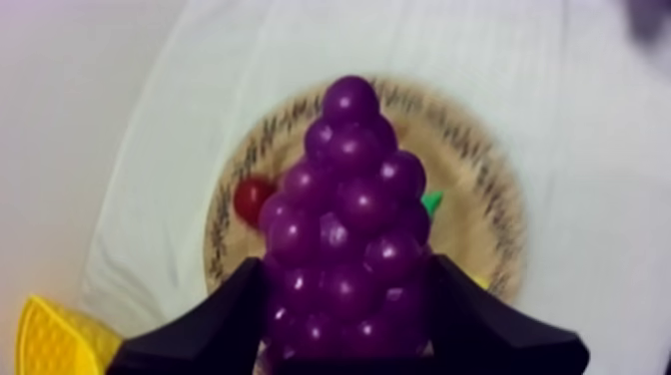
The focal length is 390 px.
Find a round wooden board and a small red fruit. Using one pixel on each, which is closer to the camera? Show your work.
Round wooden board: at (488, 189), depth: about 32.6 cm
Small red fruit: at (252, 196), depth: about 36.8 cm
Comparison: 32.6 < 36.8
Closer to the camera: round wooden board
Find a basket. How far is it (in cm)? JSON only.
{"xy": [46, 338], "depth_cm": 42.4}
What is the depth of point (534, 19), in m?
0.352
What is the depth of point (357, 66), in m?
0.415
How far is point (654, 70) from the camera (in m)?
0.289
